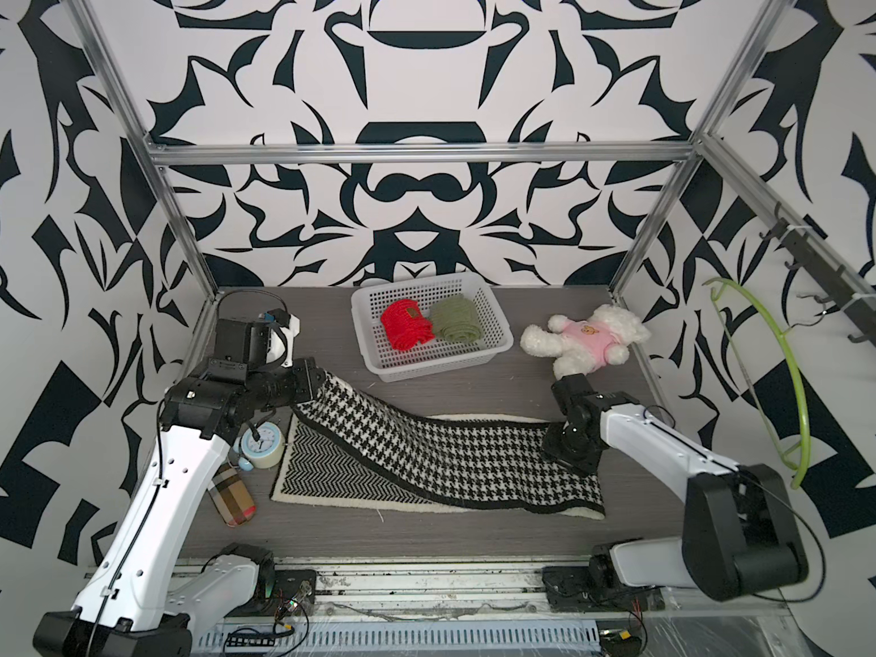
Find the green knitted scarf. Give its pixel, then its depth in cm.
(456, 319), 106.1 cm
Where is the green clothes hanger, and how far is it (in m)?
(787, 453), 0.683 m
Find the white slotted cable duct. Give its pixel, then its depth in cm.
(529, 633), 72.3 cm
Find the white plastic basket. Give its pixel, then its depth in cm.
(438, 354), 107.7 cm
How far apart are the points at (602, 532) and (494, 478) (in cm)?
22.5
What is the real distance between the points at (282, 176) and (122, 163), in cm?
32.1
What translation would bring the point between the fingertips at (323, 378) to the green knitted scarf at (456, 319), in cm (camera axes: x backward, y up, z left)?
-33.1, 11.1, -27.1
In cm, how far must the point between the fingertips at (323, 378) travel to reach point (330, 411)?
6.6
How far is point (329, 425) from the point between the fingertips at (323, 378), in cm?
9.2
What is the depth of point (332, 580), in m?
0.771
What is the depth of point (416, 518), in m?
0.837
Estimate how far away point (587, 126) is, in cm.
91.9
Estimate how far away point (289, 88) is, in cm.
84.9
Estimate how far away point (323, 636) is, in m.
0.718
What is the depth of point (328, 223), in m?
1.099
